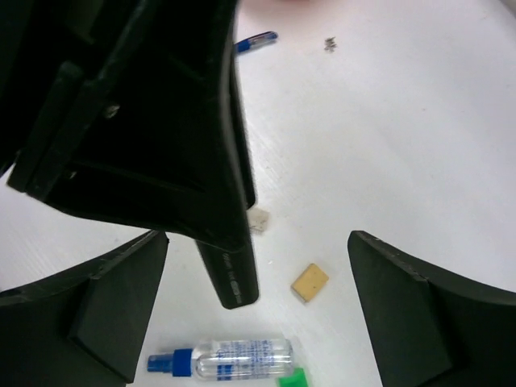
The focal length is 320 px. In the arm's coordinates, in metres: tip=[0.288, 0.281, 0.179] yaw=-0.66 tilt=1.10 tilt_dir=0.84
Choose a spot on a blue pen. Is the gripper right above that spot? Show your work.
Blue pen: at (266, 38)
Spot straight below the gripper: (234, 254)
Gap right in the picture ≈ 0.033 m
Gap up in the picture ≈ 0.251 m
Picture right, in the arm's axes = (cos(yaw), sin(yaw)) = (cos(-0.66), sin(-0.66)) = (0.790, -0.613)
Picture up, in the arm's axes = (-sin(yaw), cos(yaw)) = (0.613, 0.790)
Move = gap right × picture right + gap up × picture up = 0.033 × (0.790, -0.613) + 0.251 × (0.613, 0.790) = (0.180, 0.178) m
Goal = tip + move = (0.288, 0.281) + (0.180, 0.178) = (0.468, 0.459) m
Distance to move = √(0.180² + 0.178²) = 0.253 m
Lined up (within 0.02 m)? 0.253 ≥ 0.02, so no
